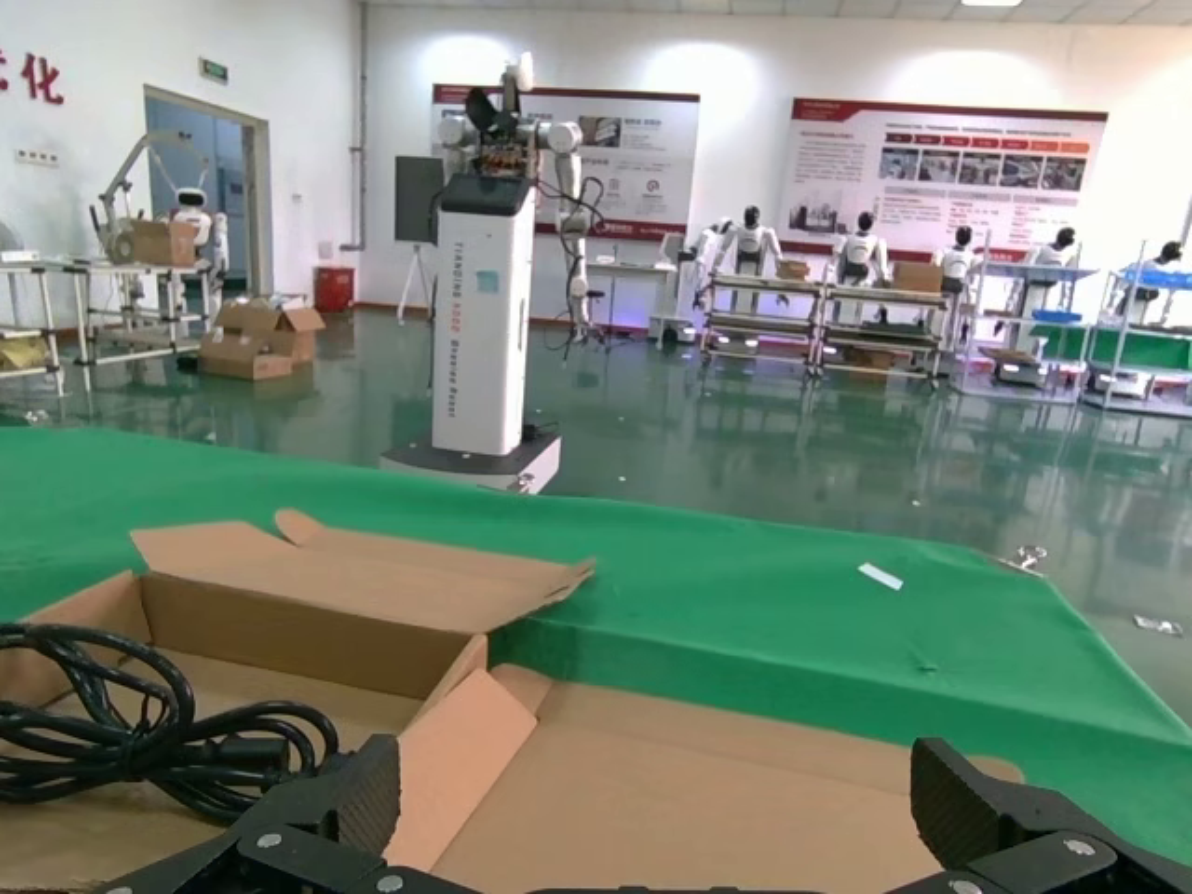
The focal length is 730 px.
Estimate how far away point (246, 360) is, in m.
4.635
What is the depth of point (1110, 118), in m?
5.520
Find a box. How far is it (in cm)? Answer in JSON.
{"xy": [913, 278], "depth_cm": 560.6}
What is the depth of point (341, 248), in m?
6.891
